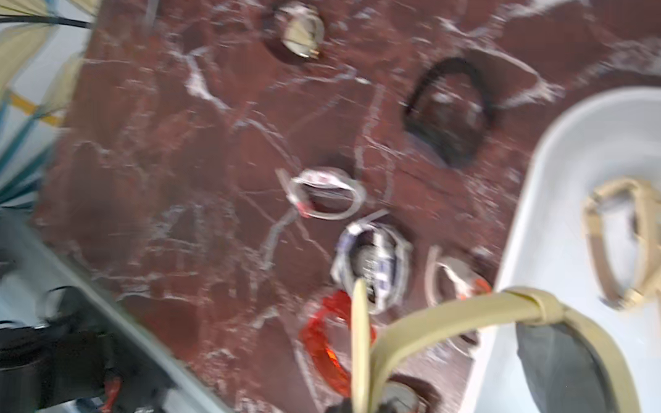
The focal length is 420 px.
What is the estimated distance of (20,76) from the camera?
0.595m

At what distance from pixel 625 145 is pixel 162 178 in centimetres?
43.3

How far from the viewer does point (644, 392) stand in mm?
244

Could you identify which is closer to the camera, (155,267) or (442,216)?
(442,216)

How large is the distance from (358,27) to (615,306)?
0.280 metres

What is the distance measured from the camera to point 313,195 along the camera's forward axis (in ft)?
1.230

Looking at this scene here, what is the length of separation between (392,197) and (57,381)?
35.7cm

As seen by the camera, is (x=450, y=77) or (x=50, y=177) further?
(x=50, y=177)

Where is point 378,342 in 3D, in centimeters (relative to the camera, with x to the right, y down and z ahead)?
(1.0, 2.7, 9.0)

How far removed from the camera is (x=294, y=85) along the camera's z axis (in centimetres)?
39.4

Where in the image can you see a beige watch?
(571, 388)

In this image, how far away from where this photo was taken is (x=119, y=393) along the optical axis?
46.2cm

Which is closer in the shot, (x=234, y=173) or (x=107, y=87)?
(x=234, y=173)

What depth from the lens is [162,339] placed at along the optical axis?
0.455 m

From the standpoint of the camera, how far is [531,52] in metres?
0.291

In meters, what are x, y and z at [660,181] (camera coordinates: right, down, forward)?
(0.205, -0.015, 0.244)

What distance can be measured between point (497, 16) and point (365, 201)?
16.9cm

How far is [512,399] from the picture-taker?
0.280 m
